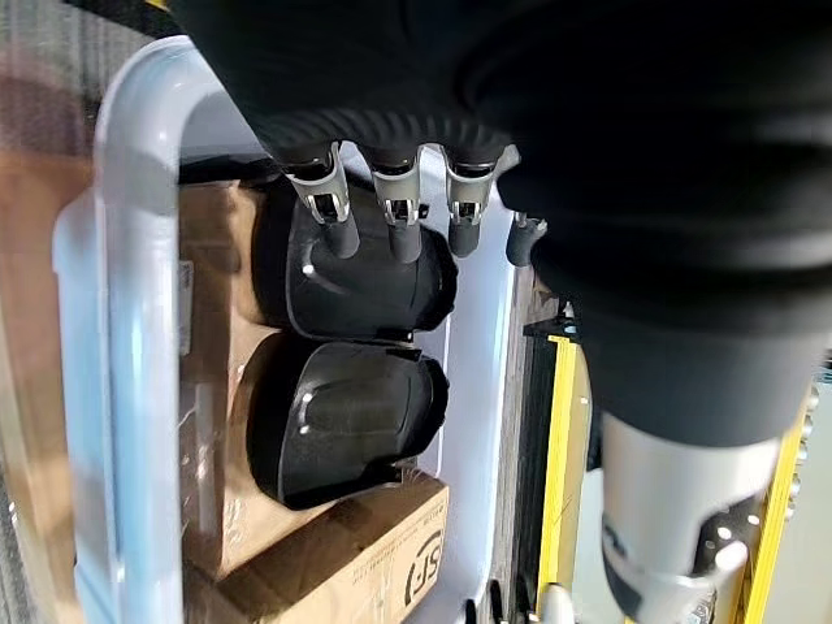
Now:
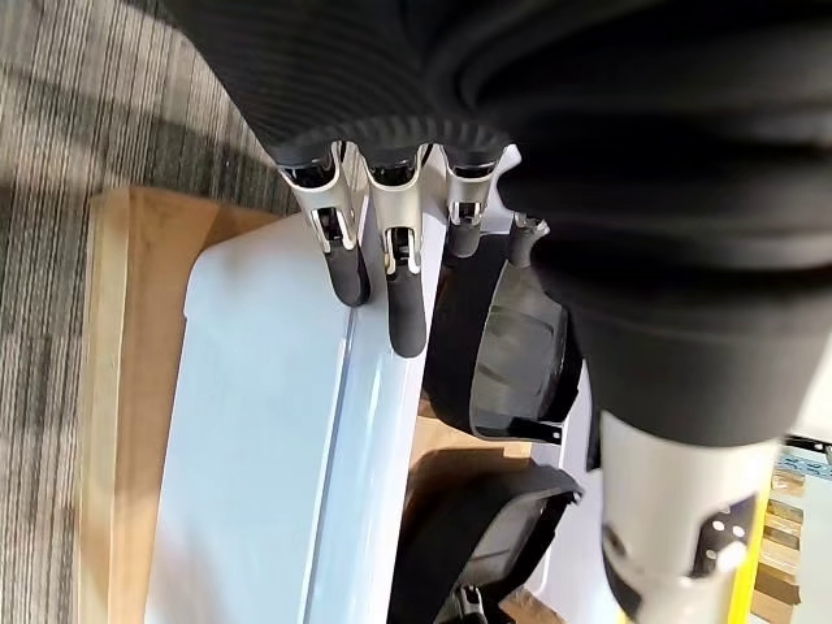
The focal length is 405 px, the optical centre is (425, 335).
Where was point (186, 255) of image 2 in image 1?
[46, 213]
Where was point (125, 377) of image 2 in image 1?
[9, 332]
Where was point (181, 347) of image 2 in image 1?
[59, 301]
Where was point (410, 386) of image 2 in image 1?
[170, 296]
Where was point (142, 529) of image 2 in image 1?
[57, 461]
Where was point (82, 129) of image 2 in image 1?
out of view
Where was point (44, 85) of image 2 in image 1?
out of view
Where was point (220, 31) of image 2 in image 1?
on the gripper
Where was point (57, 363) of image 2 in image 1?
out of view
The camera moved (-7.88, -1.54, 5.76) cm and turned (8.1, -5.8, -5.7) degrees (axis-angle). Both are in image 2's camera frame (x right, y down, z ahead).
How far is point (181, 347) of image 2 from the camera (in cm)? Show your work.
In image 1: (59, 301)
Lens distortion: small
Corrected for the turn = (59, 301) rotated by (-8.1, 5.8, 5.7) degrees = (132, 328)
Disparity in x = 132 - 181 = -49 px
Pixels from centre = 132 - 425 = -293 px
Depth = (focal length * move right - pixels from centre * move ahead) / disparity = (405 * (-7.88) - (-293) * 5.76) / (-49) = (-3191.4 - (-1687.68)) / (-49) = -1503.72 / (-49) = 30.7 cm
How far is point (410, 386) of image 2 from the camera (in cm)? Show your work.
In image 1: (170, 296)
Lens distortion: small
Corrected for the turn = (170, 296) rotated by (-8.1, 5.8, 5.7) degrees = (228, 332)
Disparity in x = 228 - 410 = -182 px
Pixels from centre = 228 - 425 = -197 px
Depth = (focal length * move right - pixels from centre * move ahead) / disparity = (405 * (-7.88) - (-197) * 5.76) / (-182) = (-3191.4 - (-1134.72)) / (-182) = -2056.68 / (-182) = 11.3 cm
